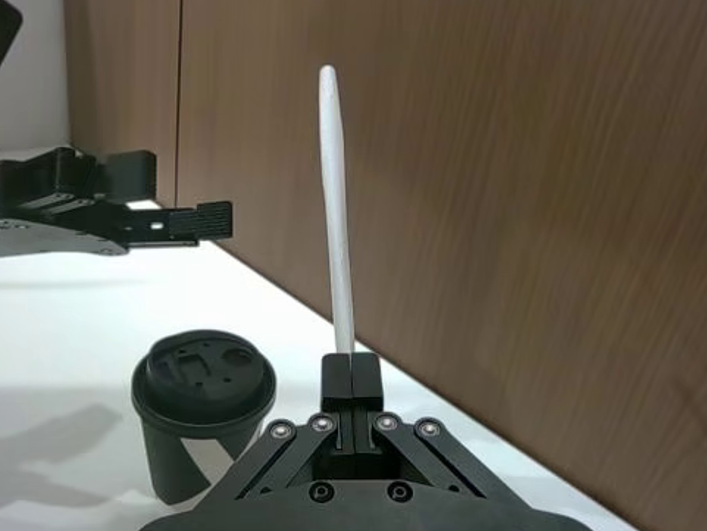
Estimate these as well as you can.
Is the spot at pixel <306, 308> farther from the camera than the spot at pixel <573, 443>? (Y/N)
Y
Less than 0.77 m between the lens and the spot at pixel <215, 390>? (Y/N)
Y
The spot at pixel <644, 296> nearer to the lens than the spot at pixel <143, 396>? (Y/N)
N
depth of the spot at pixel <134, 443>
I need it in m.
approximately 0.430 m
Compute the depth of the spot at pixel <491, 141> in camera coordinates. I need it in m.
approximately 0.442 m
